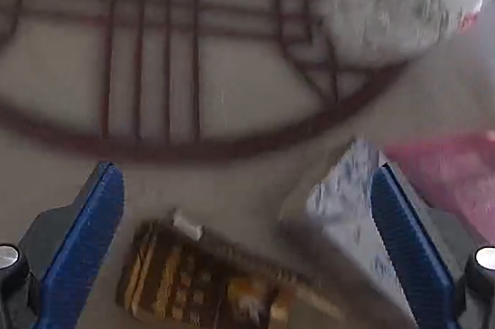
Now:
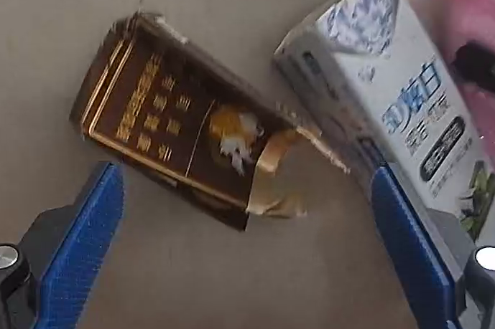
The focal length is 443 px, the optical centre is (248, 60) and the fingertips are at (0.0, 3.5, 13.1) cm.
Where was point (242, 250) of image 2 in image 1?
out of view
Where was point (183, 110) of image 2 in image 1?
[206, 282]
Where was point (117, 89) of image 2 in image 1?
[149, 275]
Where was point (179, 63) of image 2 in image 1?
[196, 251]
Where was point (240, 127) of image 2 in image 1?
[253, 288]
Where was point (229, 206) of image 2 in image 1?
out of view
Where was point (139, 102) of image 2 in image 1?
[169, 283]
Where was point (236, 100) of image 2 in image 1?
[247, 274]
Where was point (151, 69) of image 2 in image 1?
[174, 258]
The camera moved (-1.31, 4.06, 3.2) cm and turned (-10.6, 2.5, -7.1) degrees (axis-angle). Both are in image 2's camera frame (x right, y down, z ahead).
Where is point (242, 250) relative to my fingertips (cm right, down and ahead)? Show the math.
Match in image 1: out of view, so can't triangulate
Estimated depth ≈ 16.1 cm
Right of the camera ≈ -0.2 cm
Down from the camera ≈ 7.4 cm
Offset = (right, down, depth) - fingertips = (-0.2, 7.4, 16.1) - (0.0, 3.5, 13.1) = (-0.2, 3.9, 3.0) cm
Is that point where the fingertips would close? no
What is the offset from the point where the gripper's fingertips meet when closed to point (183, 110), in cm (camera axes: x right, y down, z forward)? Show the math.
Match in image 1: (206, 282)
Lens distortion: too large to triangulate
Estimated depth ≈ 14.4 cm
Right of the camera = (x - centre x) · depth / focal length = (183 - 248) · 14.4 / 443 = -2.1 cm
Down from the camera = (y - centre y) · depth / focal length = (110 - 60) · 14.4 / 443 = 1.6 cm
Offset = (right, down, depth) - fingertips = (-2.1, 1.6, 14.4) - (0.0, 3.5, 13.1) = (-2.1, -1.9, 1.3) cm
Is that point where the fingertips would close? no
